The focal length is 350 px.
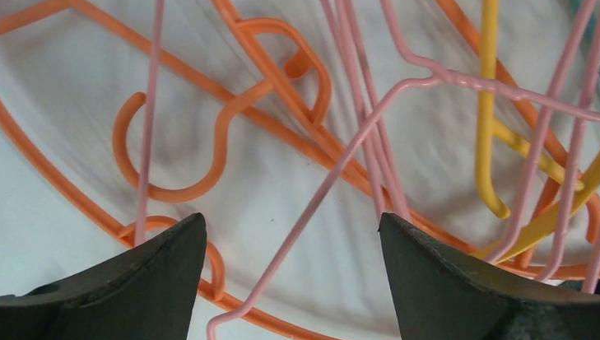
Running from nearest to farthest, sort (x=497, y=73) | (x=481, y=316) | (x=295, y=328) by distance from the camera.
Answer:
(x=481, y=316) → (x=497, y=73) → (x=295, y=328)

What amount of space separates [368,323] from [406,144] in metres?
0.106

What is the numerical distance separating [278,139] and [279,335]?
4.58 inches

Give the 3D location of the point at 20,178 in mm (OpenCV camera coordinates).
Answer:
(-169, 5, 210)

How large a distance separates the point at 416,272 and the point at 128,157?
16.3 cm

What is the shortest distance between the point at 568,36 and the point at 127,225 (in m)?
0.262

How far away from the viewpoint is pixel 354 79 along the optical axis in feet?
0.630

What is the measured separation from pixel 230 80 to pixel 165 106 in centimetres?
4.0

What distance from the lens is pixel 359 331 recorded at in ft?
0.678

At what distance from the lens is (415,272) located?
10.5cm

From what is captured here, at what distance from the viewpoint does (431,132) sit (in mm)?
193

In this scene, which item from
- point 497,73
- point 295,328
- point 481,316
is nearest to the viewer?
point 481,316

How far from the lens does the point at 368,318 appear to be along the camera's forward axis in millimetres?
206

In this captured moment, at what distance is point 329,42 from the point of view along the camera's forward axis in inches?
7.56

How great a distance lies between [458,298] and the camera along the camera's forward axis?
0.078m

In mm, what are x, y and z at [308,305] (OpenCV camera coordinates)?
(5, 80, 207)

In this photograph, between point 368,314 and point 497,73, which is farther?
point 368,314

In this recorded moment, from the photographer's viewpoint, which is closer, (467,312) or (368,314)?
(467,312)

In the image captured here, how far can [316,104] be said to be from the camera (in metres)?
0.184

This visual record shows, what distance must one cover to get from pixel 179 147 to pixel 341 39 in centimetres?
10.8

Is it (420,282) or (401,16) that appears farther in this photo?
(401,16)

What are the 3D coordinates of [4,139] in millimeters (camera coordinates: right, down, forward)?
(-177, -18, 208)

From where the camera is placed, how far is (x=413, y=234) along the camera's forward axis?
115 mm
